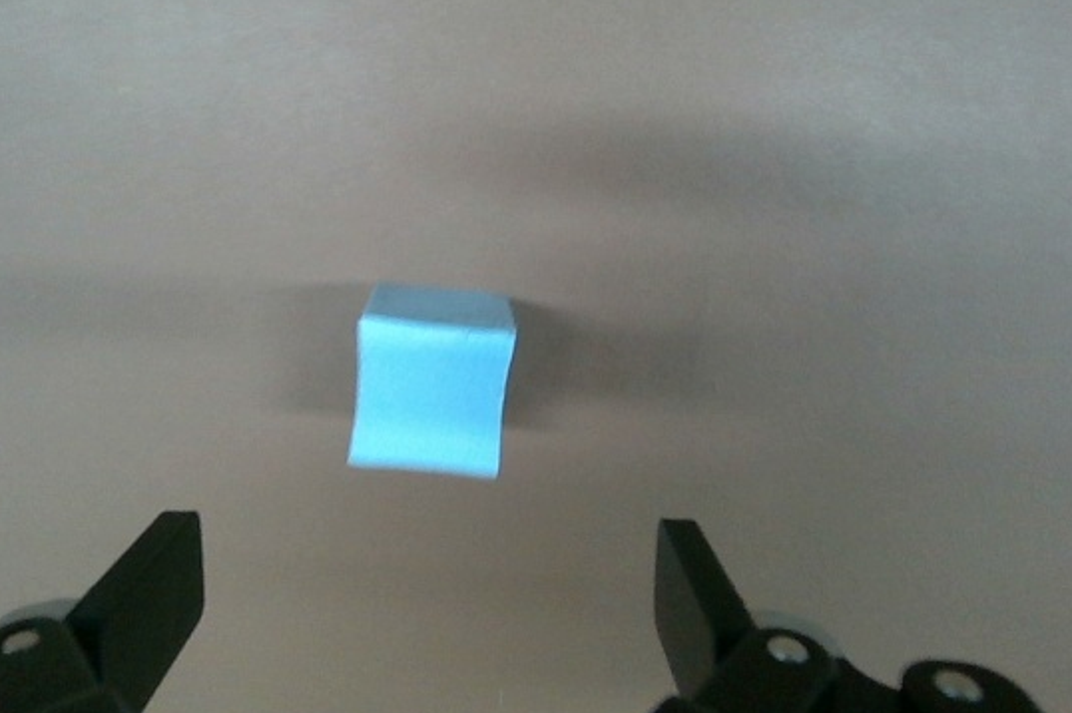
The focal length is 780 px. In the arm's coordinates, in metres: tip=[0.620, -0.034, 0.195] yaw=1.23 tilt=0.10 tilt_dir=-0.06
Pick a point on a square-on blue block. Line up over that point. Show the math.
Square-on blue block: at (435, 347)
Where the gripper would land: (442, 373)
Error right in the image ≈ -0.003 m
Error up in the image ≈ 0.011 m
Image right, in the arm's axes = (cos(yaw), sin(yaw)) = (cos(1.23), sin(1.23)) = (0.334, 0.942)
Image up, in the arm's axes = (-sin(yaw), cos(yaw)) = (-0.942, 0.334)
Move = error right × image right + error up × image up = -0.003 × (0.334, 0.942) + 0.011 × (-0.942, 0.334) = (-0.011, 0.001) m
New position = tip + move = (0.620, -0.034) + (-0.011, 0.001) = (0.609, -0.033) m
Distance to move = √((-0.011)² + 0.001²) = 0.011 m
Lined up to begin with (within 0.02 m)? 0.011 < 0.02, so yes
